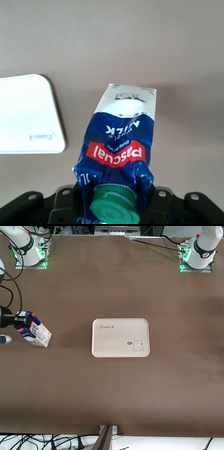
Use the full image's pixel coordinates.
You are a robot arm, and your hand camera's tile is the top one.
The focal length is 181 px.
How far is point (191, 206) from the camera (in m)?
0.10
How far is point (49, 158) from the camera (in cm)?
53.3
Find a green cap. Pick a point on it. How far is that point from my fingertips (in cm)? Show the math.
Where the fingertips would meet: pixel (117, 178), depth ≈ 16.4 cm
Green cap: pixel (115, 204), depth ≈ 11.4 cm
Ahead = object depth - fingertip depth = 11.4 - 16.4 = -5.0 cm
Right of the fingertips ≈ 0.2 cm
Down from the fingertips ≈ -0.2 cm
Distance = √(ahead² + right² + down²) = √((-5.0)² + 0.2² + (-0.2)²) = 5.0 cm
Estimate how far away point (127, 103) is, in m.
0.21
